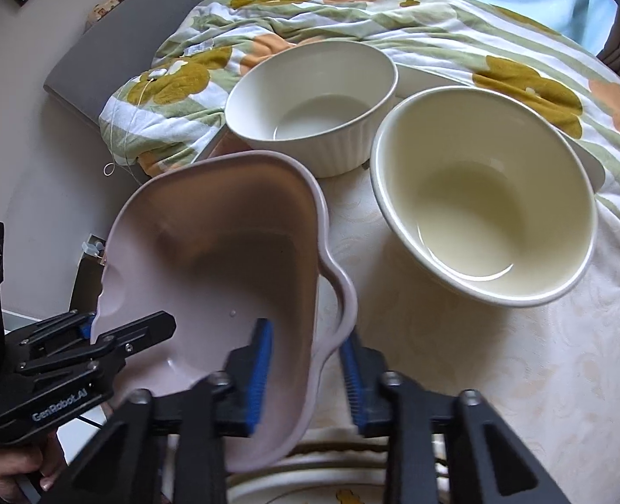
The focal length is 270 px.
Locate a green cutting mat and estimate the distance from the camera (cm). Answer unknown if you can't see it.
unknown
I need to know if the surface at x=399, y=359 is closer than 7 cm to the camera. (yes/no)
no
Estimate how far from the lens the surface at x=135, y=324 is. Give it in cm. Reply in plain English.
The surface at x=135, y=324 is at a depth of 12.2 cm.
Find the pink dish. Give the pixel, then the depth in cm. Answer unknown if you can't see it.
x=215, y=260, 17.5 cm
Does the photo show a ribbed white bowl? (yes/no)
yes
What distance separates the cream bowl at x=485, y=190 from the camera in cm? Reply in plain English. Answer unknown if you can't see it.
The depth of the cream bowl at x=485, y=190 is 13.7 cm.
